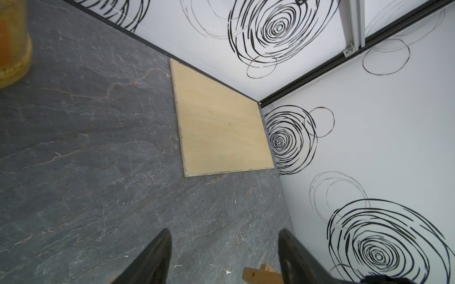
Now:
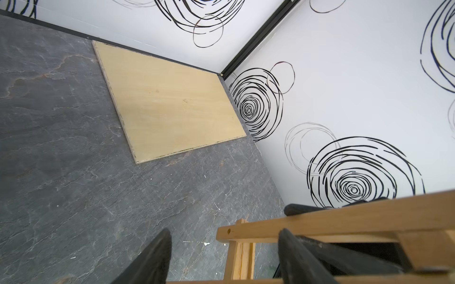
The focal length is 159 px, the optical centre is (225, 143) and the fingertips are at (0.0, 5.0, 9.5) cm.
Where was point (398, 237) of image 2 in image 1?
out of view
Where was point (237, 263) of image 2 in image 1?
out of view
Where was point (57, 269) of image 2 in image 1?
[113, 264]
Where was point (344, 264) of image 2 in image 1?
out of view
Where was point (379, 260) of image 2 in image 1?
out of view
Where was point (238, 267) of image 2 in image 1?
out of view
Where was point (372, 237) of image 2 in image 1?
out of view
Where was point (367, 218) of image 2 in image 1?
out of view
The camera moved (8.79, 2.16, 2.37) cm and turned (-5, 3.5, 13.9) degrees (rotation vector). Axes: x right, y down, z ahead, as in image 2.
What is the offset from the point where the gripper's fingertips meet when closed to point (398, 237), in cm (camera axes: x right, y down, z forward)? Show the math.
Same point in image 1: out of view, so can't triangulate
Depth by eye ≈ 9.0 cm
Right of the camera ≈ 9.8 cm
Down from the camera ≈ 5.0 cm
Offset = (right, down, depth) − fingertips = (9.8, 5.0, 9.0) − (0.0, 5.0, 9.5) = (9.8, 0.0, -0.5) cm
Between the fingers? no
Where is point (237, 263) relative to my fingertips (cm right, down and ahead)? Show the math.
Same point in image 1: out of view, so can't triangulate
Depth by eye ≈ 20.6 cm
Right of the camera ≈ 1.5 cm
Down from the camera ≈ 14.5 cm
Offset = (right, down, depth) − fingertips = (1.5, 14.5, 20.6) − (0.0, 5.0, 9.5) = (1.5, 9.5, 11.1) cm
Between the fingers? no
